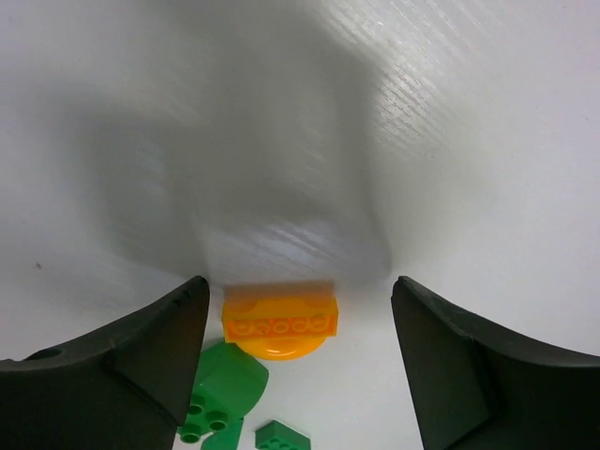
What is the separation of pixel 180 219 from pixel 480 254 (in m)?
0.122

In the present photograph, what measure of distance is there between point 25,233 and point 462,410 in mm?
150

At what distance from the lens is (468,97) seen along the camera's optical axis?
119mm

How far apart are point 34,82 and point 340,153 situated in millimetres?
94

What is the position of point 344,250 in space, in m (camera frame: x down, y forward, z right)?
(0.009, 0.147, 0.016)

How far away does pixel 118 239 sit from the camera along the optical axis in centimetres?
13.6

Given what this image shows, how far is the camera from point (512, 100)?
0.120m

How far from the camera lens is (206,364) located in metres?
0.164

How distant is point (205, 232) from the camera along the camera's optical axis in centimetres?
13.7

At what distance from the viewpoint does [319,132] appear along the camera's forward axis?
0.121 metres

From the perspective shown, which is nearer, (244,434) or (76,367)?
(76,367)

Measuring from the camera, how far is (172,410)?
10.7cm

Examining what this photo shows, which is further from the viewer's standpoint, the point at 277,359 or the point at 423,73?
the point at 277,359

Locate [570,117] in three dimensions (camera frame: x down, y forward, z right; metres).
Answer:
(-0.038, 0.125, 0.091)

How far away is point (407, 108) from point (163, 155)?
81mm

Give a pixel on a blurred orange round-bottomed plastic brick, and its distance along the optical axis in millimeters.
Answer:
[279,327], 153 millimeters

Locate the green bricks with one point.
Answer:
(226, 384)

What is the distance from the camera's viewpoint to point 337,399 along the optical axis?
0.659 ft

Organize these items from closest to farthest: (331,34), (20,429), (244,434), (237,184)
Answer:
(20,429), (331,34), (237,184), (244,434)
